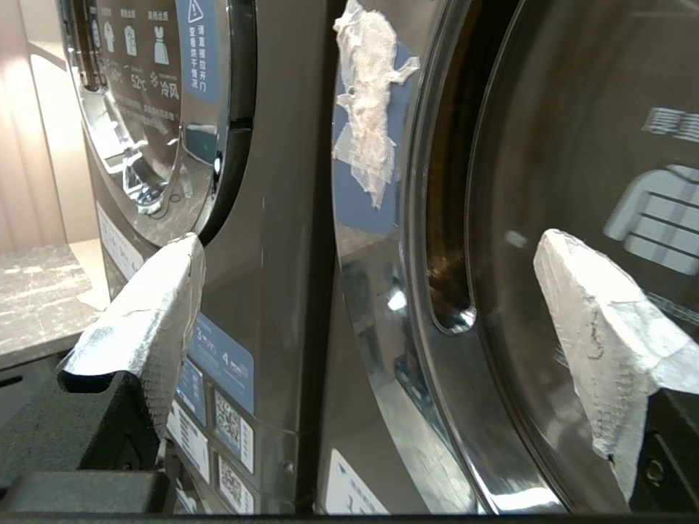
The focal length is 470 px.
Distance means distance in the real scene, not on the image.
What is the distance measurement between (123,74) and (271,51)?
1.135 ft

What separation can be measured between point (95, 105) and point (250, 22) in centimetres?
46.3

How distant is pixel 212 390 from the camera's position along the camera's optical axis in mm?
617

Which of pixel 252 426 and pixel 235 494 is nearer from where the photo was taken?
pixel 252 426

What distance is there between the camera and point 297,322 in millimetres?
459

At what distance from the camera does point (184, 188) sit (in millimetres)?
506

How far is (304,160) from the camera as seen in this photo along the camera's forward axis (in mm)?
392

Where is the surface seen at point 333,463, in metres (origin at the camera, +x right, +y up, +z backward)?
(-0.014, -0.176, -0.417)

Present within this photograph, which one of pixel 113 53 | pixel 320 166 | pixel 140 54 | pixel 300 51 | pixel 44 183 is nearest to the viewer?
pixel 300 51

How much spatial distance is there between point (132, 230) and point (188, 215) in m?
0.23

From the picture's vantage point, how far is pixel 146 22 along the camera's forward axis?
523 millimetres

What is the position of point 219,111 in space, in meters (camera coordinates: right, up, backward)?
(-0.113, 0.130, -0.413)

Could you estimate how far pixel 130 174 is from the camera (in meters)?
0.66

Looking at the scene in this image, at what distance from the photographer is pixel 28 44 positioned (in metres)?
1.26

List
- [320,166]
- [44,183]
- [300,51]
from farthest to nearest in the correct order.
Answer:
[44,183]
[320,166]
[300,51]

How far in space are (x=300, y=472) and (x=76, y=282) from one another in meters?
1.03

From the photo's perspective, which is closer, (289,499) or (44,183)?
(289,499)

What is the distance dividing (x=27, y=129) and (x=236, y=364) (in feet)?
4.02

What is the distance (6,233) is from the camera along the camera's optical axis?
139.3 centimetres

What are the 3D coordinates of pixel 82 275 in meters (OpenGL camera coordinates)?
(-0.755, -0.038, -1.331)

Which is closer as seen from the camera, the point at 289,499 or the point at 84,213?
the point at 289,499

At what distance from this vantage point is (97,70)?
0.69m

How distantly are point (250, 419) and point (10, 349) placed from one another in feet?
2.73
